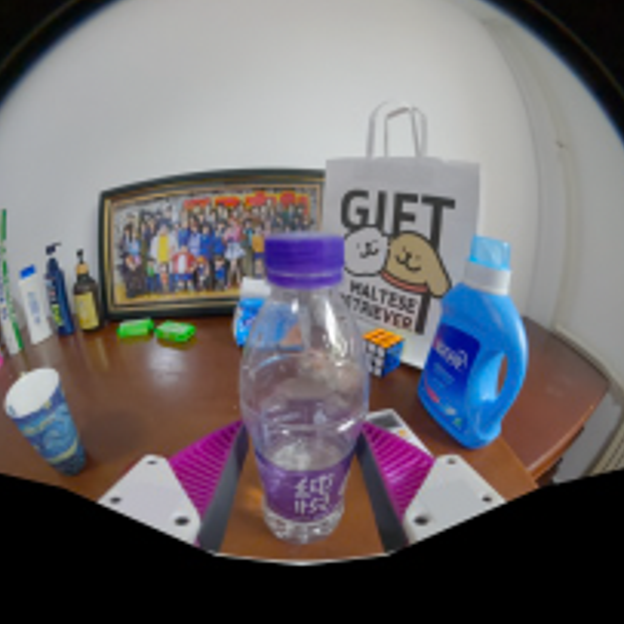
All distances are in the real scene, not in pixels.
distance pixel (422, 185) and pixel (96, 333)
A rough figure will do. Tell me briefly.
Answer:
Estimated: 29 in.
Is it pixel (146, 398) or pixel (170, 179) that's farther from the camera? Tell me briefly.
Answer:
Pixel (170, 179), I'd say.
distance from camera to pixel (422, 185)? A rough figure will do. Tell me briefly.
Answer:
About 14 in.
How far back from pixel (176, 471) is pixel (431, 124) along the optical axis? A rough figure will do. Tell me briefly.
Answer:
21 in, approximately.
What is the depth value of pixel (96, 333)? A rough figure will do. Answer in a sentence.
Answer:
The camera is 19 in from pixel (96, 333).
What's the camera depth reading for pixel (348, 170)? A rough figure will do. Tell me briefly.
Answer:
Around 17 in.
